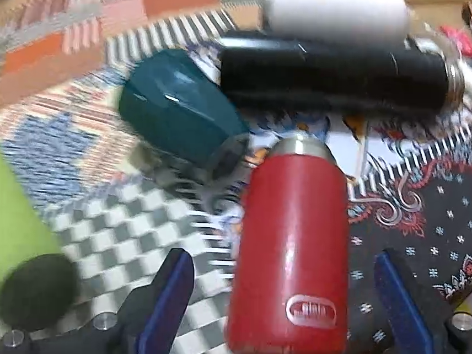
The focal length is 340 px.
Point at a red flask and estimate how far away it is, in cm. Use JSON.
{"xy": [291, 248], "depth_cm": 12.4}
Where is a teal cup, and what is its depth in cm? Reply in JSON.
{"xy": [181, 116], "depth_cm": 20.4}
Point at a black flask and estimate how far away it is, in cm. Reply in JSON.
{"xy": [335, 77], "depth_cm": 25.4}
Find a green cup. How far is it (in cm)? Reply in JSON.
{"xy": [4, 220], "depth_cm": 14.7}
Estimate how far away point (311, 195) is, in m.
0.137
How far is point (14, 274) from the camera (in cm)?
12.8
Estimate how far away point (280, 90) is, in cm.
25.8
